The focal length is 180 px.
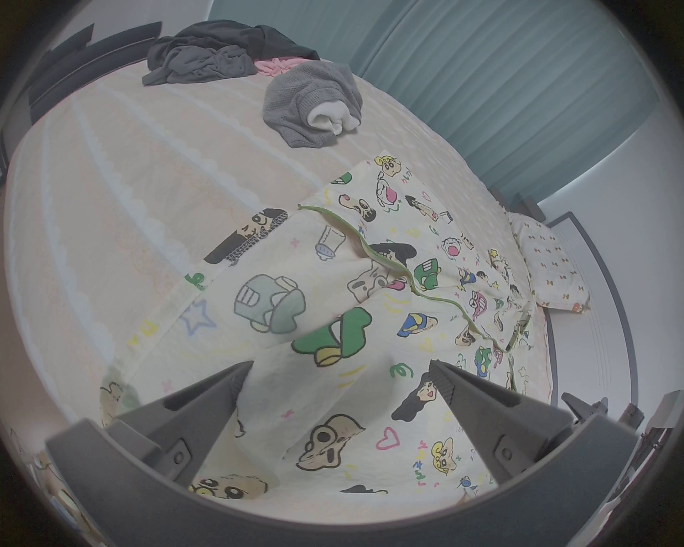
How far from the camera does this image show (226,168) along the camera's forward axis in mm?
148

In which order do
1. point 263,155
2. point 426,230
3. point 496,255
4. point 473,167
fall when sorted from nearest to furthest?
point 263,155
point 426,230
point 496,255
point 473,167

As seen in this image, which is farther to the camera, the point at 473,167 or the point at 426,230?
the point at 473,167

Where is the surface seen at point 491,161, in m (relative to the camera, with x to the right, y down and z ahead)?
(1.148, -0.855, 1.024)

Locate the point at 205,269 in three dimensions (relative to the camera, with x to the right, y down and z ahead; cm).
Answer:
(-9.2, -0.3, 10.8)

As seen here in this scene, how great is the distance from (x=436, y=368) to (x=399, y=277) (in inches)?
4.23

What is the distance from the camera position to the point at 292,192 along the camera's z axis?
0.173 meters

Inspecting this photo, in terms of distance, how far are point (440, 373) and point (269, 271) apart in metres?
0.124

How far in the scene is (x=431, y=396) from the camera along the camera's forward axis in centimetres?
14.4

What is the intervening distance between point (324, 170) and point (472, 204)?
1.801ft

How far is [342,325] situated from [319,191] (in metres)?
0.139

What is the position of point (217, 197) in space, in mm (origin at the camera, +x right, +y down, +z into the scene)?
(-106, -65, 134)

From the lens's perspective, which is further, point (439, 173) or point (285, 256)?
point (439, 173)

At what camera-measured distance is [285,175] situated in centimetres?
17.9

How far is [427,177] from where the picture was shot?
368 millimetres

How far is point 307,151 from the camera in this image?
215mm

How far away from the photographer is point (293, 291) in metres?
0.128

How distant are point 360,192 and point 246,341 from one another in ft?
0.654

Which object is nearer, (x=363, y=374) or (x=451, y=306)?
(x=363, y=374)

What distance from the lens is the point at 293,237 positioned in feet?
0.465

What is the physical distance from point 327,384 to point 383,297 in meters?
0.080

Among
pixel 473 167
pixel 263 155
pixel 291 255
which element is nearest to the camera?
pixel 291 255

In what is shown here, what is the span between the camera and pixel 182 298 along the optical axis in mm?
93
